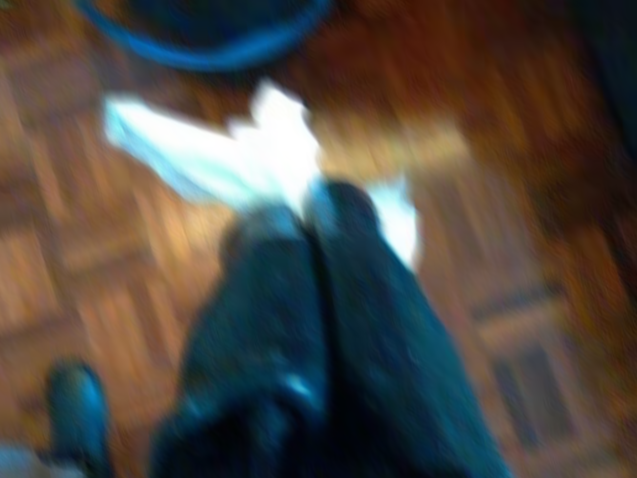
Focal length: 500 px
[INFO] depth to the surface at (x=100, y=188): 65.1 cm.
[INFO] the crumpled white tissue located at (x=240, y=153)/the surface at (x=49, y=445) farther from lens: The surface at (x=49, y=445).
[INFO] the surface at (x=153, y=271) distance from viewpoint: 64.7 cm.
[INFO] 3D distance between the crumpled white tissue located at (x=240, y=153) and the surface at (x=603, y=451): 72.4 cm.
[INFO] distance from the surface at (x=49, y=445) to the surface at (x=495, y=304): 61.8 cm.
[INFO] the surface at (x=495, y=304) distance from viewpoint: 65.5 cm.
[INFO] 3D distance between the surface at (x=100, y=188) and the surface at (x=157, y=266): 13.0 cm.
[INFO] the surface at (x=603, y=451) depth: 64.8 cm.
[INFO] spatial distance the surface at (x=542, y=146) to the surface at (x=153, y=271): 53.1 cm.
